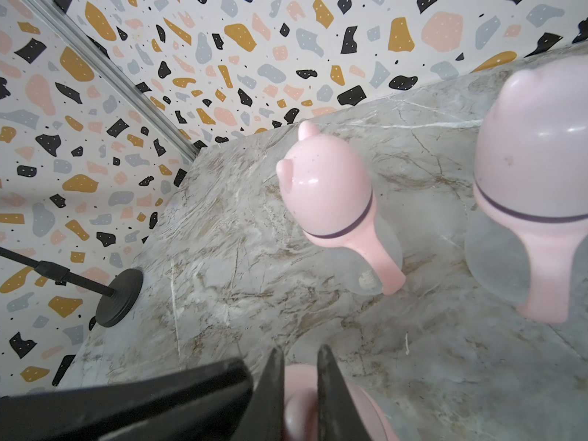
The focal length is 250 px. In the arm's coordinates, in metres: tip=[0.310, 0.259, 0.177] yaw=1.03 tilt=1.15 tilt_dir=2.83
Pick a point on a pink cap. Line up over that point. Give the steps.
Pink cap: pixel (300, 405)
Spot straight below the gripper: (394, 392)
Gap right in the image ~ 0.005 m, after correcting for the viewing angle (in raw pixels, the point is left of the landing spot)
Gap up in the image ~ -0.014 m
Image right, in the arm's axes = (cos(yaw), sin(yaw)) = (cos(1.03), sin(1.03)) = (0.515, 0.857)
Image up, in the arm's axes = (-sin(yaw), cos(yaw)) = (-0.857, 0.515)
Move = gap right * image right + gap up * image up = 0.005 * (0.515, 0.857) + (-0.014) * (-0.857, 0.515) = (0.015, -0.003) m
Target = tip + move = (0.310, 0.259) + (0.015, -0.003) = (0.325, 0.256) m
Length of the move = sqrt(0.015**2 + (-0.003)**2) = 0.015 m
Lined up before the move (within 0.02 m)? 0.015 < 0.02, so yes
